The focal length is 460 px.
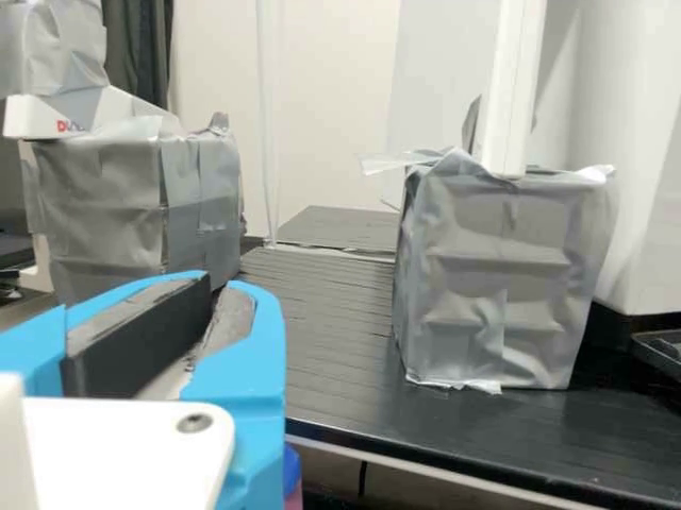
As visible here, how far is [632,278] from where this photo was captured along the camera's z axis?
24.2cm

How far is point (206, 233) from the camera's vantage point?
326 mm

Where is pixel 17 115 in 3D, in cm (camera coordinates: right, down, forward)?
(-18.6, -8.0, 26.7)

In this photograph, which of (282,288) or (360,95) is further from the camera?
(360,95)

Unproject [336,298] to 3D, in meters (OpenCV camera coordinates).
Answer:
(-0.006, 0.034, 0.359)

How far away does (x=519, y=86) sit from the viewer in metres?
0.21

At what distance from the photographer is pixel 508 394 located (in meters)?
0.24

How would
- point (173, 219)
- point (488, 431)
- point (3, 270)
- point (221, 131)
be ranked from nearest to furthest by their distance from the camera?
point (488, 431)
point (173, 219)
point (3, 270)
point (221, 131)

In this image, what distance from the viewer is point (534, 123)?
0.988 ft

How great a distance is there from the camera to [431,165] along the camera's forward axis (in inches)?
9.30

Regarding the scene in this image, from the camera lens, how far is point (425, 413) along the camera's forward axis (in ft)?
0.73

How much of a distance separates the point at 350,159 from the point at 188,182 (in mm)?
845

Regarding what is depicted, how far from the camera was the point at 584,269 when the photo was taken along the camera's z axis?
0.23 metres

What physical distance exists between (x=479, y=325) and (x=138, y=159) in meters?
0.21

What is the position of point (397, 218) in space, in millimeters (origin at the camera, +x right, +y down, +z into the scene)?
(79, -54, 690)

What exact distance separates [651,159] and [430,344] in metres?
0.14

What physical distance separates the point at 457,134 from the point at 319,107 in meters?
0.82

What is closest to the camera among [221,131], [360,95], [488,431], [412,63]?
[488,431]

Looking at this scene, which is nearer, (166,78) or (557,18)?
(557,18)

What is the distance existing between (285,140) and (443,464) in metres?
1.04

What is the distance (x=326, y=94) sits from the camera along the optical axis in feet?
3.59

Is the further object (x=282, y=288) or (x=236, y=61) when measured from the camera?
(x=236, y=61)

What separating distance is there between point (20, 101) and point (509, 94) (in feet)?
0.87
